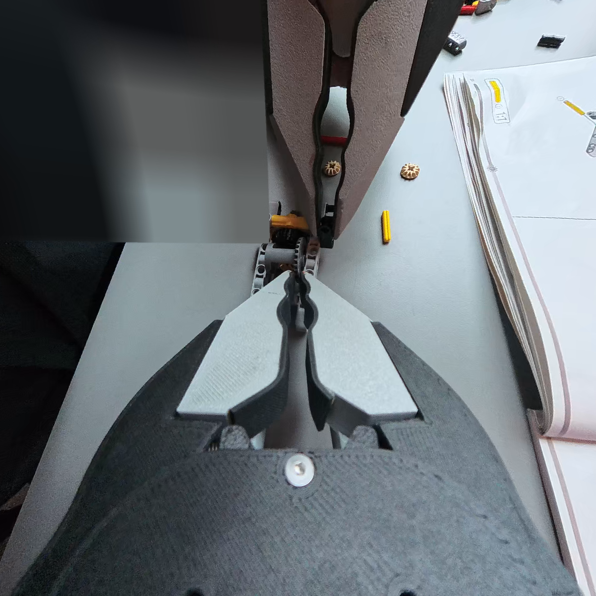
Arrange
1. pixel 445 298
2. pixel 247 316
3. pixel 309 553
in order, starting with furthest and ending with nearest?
pixel 445 298, pixel 247 316, pixel 309 553

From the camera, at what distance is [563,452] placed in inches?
4.69

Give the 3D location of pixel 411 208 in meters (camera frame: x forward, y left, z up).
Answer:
(0.176, -0.080, 0.063)

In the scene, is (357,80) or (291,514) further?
(357,80)

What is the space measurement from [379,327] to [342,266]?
0.273 ft

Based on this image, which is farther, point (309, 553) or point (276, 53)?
point (276, 53)

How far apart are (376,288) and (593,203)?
14.0 cm

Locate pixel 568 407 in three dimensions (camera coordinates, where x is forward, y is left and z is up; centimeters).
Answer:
(11.3, -12.3, -5.0)

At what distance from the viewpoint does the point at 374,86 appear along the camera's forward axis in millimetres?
109

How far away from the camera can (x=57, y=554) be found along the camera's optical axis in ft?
0.138

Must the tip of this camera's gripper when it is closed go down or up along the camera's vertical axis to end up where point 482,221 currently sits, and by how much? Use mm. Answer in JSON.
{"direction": "up", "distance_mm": 36}

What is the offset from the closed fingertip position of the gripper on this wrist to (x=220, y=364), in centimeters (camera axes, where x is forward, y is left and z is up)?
(-7.5, 2.4, -3.5)

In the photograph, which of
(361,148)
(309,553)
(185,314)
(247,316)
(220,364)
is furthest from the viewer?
(185,314)

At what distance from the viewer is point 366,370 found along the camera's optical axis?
76 mm

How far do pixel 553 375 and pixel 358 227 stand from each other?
0.130 meters

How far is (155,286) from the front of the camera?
185 millimetres

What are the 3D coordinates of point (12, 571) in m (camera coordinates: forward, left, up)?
(0.138, 0.158, -0.151)

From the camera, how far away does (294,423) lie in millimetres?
143

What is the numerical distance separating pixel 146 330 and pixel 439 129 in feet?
0.869

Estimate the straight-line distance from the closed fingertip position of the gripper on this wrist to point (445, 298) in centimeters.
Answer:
9.2

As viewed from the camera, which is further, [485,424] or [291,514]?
[485,424]

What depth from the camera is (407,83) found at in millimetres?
106

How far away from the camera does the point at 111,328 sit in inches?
7.05

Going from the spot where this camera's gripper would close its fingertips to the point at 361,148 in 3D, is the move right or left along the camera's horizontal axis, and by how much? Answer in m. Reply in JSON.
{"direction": "right", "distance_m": 0.031}

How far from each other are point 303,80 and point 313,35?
0.61 inches

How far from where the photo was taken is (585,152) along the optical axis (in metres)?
0.167

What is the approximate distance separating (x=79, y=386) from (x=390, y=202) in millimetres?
249
